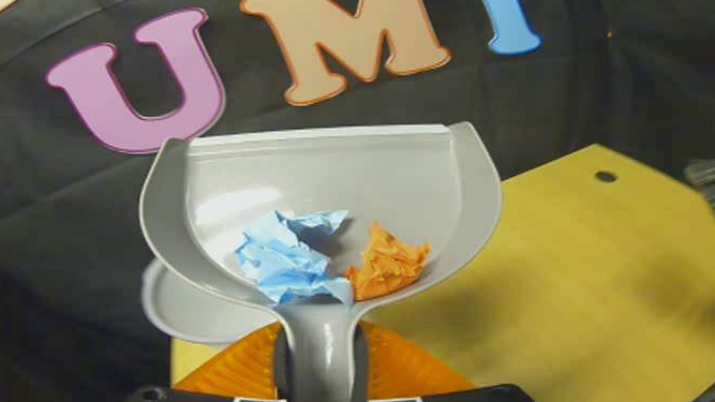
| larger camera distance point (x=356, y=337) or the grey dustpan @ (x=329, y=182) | the grey dustpan @ (x=329, y=182) |
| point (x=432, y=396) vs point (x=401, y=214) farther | point (x=401, y=214) |
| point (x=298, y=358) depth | 111 mm |
